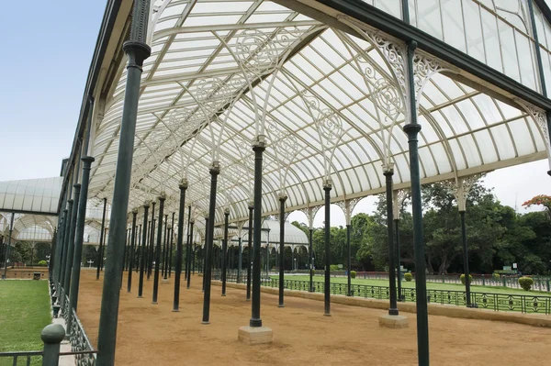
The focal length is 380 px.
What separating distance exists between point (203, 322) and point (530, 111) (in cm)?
1261

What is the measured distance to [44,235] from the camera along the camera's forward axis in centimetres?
5928

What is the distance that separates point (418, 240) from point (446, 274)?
48.6m

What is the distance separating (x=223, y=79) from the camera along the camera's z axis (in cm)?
1797

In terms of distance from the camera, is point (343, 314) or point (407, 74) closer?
point (407, 74)

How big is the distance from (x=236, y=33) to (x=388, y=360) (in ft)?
37.5

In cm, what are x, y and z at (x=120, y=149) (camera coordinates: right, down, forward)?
(-202, -44, 500)

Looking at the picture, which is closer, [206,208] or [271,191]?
[271,191]

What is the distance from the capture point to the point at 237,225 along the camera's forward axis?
4000cm

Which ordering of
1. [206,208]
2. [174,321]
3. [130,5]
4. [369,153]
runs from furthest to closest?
[206,208] → [369,153] → [174,321] → [130,5]

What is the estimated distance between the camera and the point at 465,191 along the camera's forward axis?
18.4 metres

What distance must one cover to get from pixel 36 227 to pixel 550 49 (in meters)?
65.6

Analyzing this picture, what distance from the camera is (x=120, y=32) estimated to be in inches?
296

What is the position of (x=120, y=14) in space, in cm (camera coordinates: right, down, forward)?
(-278, -303, 686)

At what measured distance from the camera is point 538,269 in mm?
45594

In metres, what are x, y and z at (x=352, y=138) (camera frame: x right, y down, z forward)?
(4.45, -2.61, 22.19)

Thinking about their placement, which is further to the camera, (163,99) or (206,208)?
(206,208)

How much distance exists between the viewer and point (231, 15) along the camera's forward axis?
42.0 ft

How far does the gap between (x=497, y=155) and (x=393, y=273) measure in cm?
825

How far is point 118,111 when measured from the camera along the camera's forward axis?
18.2 metres

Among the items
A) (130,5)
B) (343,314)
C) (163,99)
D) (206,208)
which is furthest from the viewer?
(206,208)

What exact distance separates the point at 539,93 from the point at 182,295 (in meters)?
19.8

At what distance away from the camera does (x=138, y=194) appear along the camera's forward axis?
147ft
